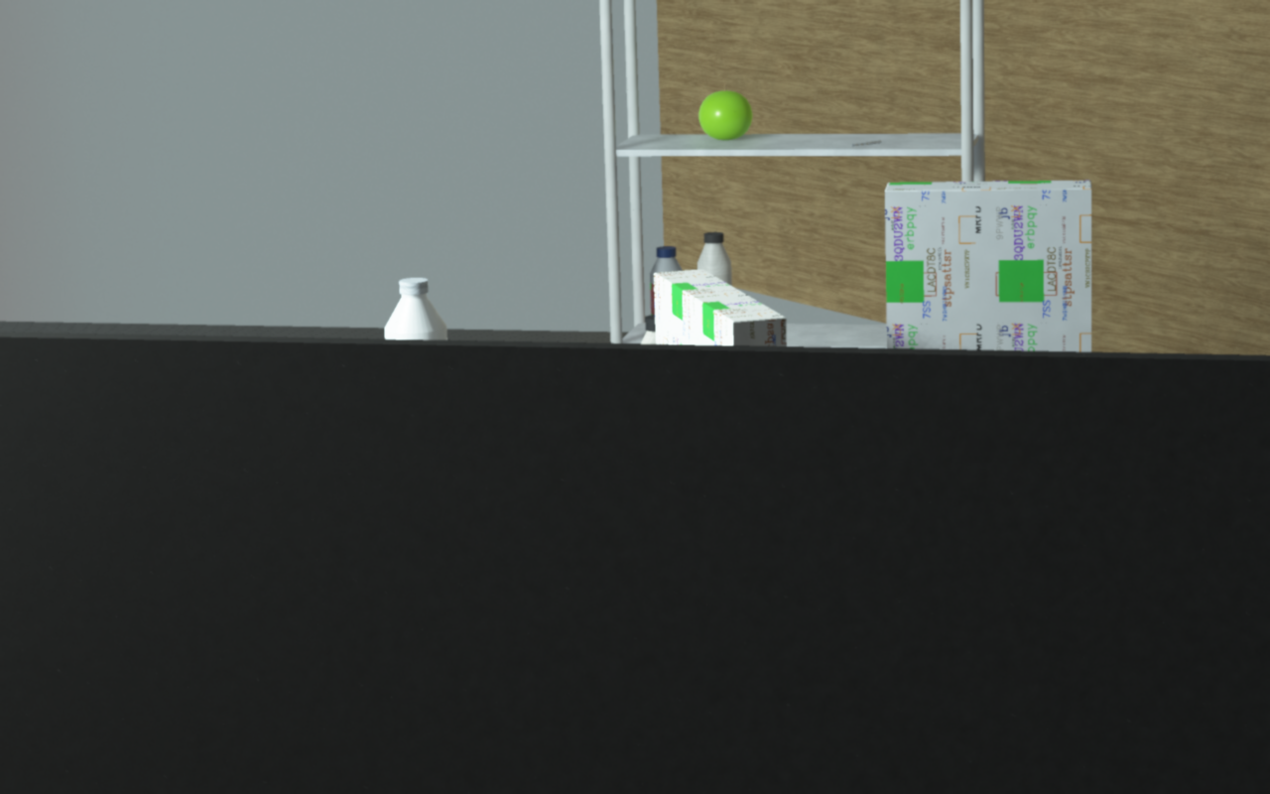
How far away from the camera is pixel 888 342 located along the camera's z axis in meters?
3.00

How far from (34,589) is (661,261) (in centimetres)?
215.6

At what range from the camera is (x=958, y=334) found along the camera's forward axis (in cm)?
299.2

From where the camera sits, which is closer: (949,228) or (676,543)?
(676,543)

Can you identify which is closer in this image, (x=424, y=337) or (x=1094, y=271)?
(x=424, y=337)

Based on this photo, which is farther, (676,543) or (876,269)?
(876,269)

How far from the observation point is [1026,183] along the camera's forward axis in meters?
2.99

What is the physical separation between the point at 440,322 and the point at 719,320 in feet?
1.63

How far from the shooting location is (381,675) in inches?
96.90

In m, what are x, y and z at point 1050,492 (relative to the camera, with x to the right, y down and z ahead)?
(0.314, 0.072, 2.296)

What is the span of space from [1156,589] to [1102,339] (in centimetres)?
472.3

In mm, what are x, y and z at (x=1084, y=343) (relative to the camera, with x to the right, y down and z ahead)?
(441, -52, 2977)

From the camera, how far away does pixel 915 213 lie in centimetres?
297.1

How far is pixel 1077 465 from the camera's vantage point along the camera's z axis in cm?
228.6

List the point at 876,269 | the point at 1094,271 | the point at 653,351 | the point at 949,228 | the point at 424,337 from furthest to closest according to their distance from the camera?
1. the point at 876,269
2. the point at 1094,271
3. the point at 424,337
4. the point at 949,228
5. the point at 653,351

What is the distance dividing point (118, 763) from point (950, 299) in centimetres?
95.5

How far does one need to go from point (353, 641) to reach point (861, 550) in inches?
16.84

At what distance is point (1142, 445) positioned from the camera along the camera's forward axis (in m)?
2.27

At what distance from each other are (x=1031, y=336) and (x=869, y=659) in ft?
2.32

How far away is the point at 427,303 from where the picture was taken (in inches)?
127.10

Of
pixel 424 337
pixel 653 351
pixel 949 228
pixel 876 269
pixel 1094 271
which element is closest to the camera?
pixel 653 351

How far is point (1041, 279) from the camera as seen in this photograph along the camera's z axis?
2969 millimetres

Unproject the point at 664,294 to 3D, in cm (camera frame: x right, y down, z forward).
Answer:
(2.9, -10.2, 301.1)
